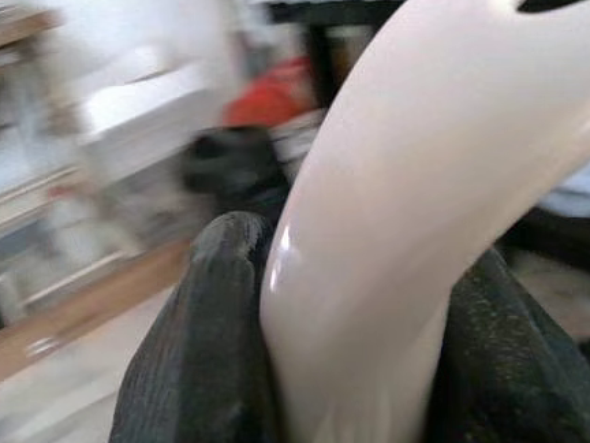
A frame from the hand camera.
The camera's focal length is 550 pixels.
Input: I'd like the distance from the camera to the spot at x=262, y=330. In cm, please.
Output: approx. 6.3 cm
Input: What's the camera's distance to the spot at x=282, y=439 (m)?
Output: approx. 0.064 m
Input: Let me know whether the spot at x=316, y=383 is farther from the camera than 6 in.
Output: nope
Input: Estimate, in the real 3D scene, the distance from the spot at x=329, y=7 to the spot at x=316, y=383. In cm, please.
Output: approx. 94.6 cm
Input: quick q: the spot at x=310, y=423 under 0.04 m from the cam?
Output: nope
